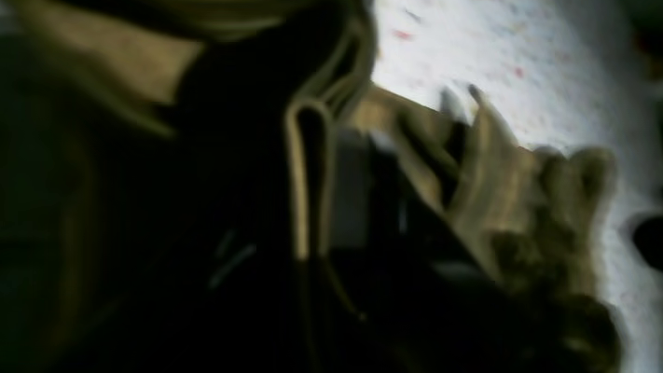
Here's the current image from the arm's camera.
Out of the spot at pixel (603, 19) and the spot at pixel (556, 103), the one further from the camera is the spot at pixel (603, 19).
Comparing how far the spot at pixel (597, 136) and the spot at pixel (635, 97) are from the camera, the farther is the spot at pixel (635, 97).
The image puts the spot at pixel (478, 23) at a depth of 42.3 centimeters.
